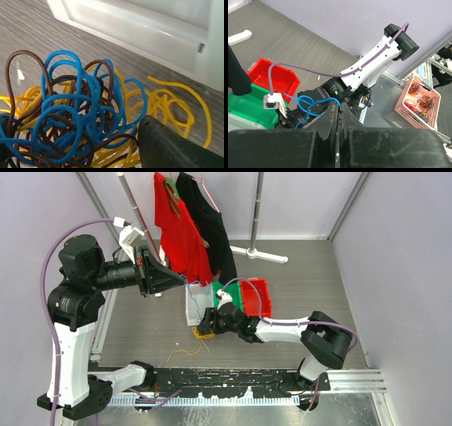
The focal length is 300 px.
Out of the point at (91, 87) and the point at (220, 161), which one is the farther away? the point at (91, 87)
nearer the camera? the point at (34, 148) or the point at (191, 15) the point at (34, 148)
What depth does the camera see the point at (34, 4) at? 0.261 m
